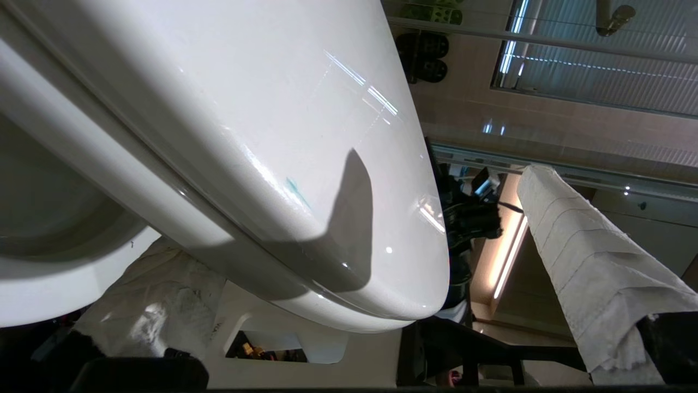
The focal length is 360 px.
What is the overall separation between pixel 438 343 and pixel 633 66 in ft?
4.517

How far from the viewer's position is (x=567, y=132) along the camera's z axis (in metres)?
1.339

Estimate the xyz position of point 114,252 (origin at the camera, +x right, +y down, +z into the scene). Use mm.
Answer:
(-183, 39, 279)

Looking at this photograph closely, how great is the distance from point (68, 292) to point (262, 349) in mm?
259

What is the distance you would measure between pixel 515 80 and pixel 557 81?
0.144 meters

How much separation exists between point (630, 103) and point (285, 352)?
4.794ft

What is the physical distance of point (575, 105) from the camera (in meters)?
1.290

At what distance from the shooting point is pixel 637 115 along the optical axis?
1.262 meters

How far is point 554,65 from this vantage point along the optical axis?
4.094 feet

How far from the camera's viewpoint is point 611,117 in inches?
50.44

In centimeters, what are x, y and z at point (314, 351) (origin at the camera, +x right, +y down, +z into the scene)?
(-3.9, 17.7, 42.4)

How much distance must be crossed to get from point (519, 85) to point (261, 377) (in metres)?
1.339

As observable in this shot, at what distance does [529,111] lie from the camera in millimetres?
1335

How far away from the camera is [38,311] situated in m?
0.220

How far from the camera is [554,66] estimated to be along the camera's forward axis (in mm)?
1250

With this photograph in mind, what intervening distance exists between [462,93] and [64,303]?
1381 millimetres

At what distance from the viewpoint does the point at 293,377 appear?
13.68 inches

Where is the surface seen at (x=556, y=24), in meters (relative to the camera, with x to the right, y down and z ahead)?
(0.702, -0.597, 1.169)
